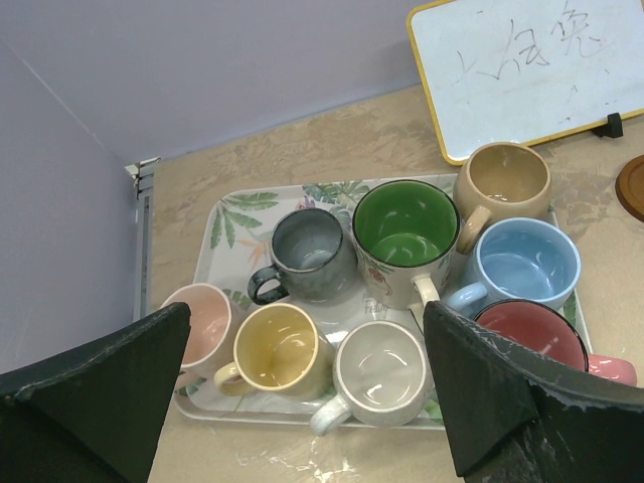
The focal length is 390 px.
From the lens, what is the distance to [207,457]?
41.5 centimetres

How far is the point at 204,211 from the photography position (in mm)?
587

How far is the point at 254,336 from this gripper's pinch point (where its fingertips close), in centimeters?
25.8

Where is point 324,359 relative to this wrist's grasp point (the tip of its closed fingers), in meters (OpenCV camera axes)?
(0.006, 0.083, 0.220)

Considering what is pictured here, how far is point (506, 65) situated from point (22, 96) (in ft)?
2.010

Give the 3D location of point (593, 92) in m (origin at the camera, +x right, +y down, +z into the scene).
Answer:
(0.344, -0.197, 0.499)

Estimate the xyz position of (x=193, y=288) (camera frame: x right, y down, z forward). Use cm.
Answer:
(-14.0, 4.6, 41.0)

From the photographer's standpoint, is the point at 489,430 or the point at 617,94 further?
the point at 617,94

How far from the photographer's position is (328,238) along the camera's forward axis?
0.458 metres

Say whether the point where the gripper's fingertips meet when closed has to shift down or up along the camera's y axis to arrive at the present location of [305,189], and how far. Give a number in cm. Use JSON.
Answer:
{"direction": "up", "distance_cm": 10.4}

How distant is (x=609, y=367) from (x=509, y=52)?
400 millimetres

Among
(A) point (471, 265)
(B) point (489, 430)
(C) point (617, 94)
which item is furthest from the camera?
(C) point (617, 94)

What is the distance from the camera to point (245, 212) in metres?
0.565

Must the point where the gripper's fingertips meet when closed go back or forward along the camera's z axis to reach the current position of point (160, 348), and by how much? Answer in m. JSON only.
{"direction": "back", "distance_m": 0.028}

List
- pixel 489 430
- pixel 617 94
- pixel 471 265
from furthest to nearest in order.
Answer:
pixel 617 94 → pixel 471 265 → pixel 489 430

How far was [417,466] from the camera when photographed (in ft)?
1.234

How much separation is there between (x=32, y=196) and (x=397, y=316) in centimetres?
44.3

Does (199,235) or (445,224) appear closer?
(445,224)

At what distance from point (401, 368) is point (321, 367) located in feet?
0.297

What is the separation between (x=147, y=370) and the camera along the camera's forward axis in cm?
11.1

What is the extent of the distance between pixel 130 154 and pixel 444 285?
0.555 metres

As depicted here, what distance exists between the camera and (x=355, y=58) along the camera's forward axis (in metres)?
0.596

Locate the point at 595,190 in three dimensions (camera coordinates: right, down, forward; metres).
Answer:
(0.335, -0.068, 0.484)

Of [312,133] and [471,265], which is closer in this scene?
[471,265]

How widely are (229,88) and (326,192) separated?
0.744 ft

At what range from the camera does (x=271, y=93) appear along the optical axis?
2.028 ft

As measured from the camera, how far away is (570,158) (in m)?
0.512
